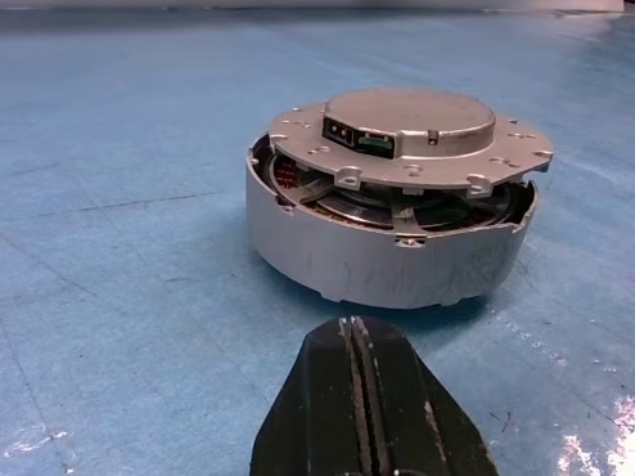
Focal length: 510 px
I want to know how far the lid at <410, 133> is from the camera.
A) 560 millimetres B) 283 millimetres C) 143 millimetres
C
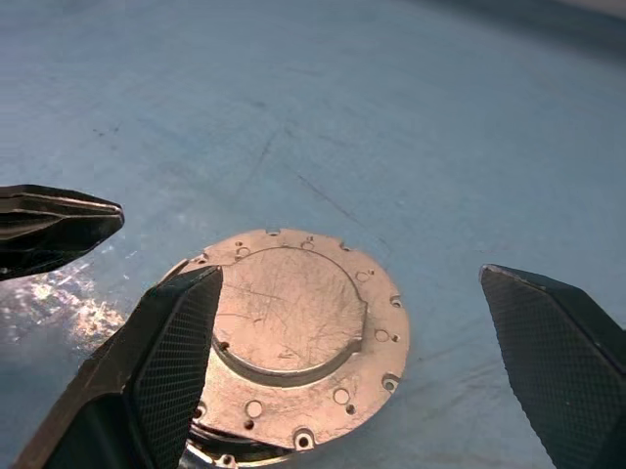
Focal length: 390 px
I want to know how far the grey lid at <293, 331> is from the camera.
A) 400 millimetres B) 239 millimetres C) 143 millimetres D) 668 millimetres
C
